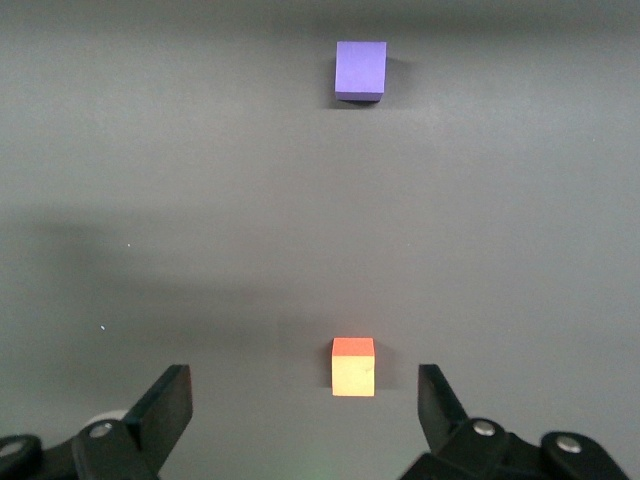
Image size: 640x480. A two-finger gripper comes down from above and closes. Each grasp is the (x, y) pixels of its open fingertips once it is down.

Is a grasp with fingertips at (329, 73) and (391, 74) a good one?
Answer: Yes

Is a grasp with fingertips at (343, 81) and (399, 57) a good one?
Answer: No

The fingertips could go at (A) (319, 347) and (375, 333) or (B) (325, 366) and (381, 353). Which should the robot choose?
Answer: B

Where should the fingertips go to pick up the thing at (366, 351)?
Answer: [[326, 364], [379, 366]]

